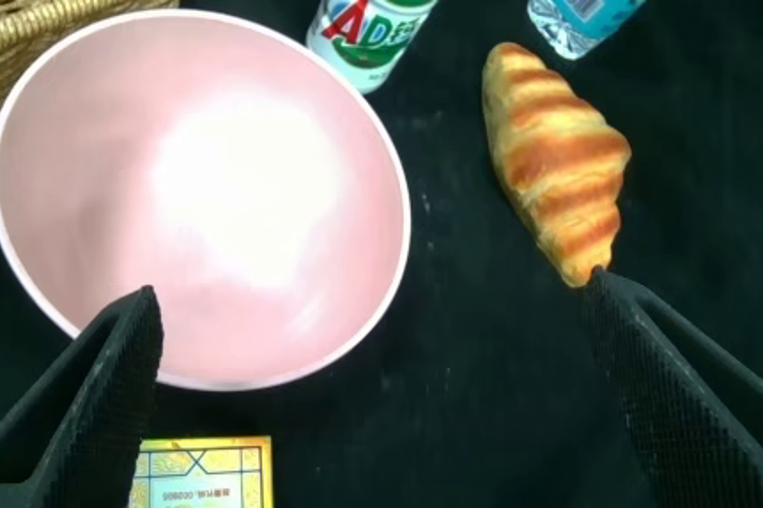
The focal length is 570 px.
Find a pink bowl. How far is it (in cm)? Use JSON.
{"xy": [197, 170], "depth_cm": 26.3}
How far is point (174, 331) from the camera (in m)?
0.24
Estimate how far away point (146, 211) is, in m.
0.25
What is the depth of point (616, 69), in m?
0.42
